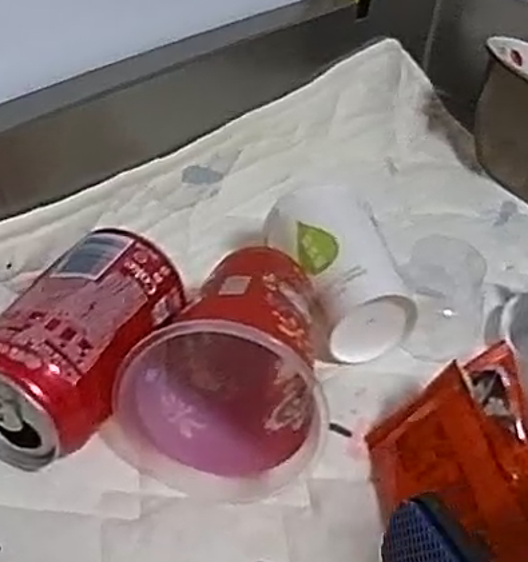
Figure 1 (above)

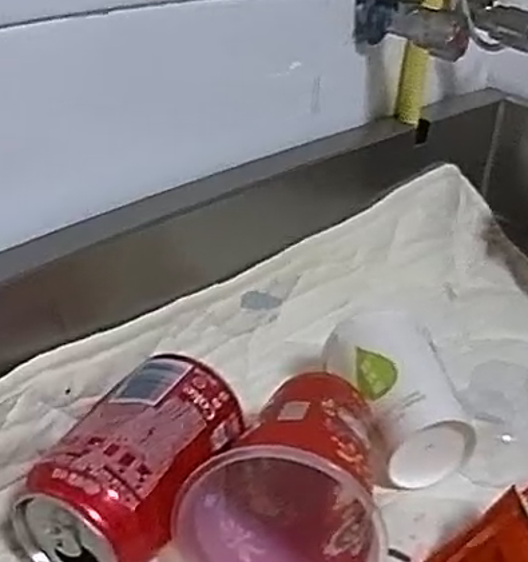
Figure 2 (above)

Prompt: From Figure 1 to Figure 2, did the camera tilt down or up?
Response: up

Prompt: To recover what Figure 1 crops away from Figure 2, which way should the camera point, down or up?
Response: up

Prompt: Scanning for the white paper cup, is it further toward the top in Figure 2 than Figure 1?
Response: no

